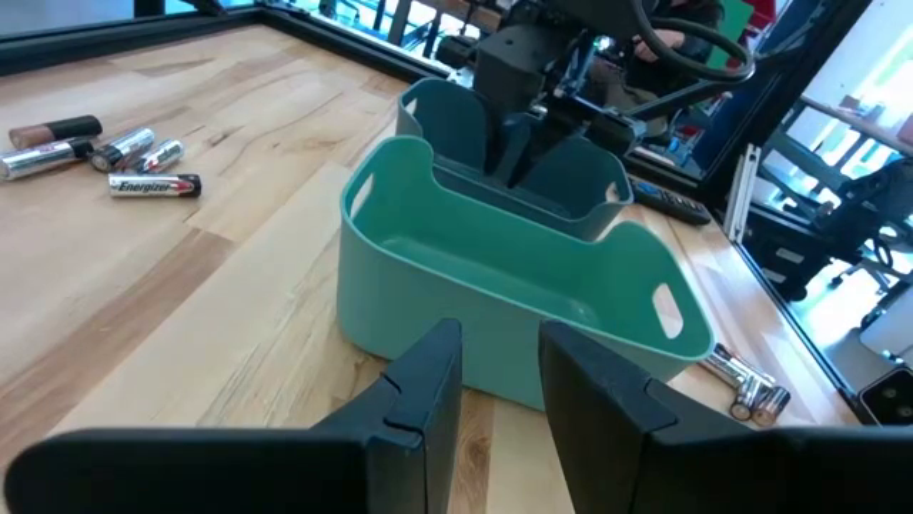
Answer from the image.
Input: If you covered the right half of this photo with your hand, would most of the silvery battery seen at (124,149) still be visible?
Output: yes
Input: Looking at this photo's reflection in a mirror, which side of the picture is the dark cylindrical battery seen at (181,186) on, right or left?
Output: right
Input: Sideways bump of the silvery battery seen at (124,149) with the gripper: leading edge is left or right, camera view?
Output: left
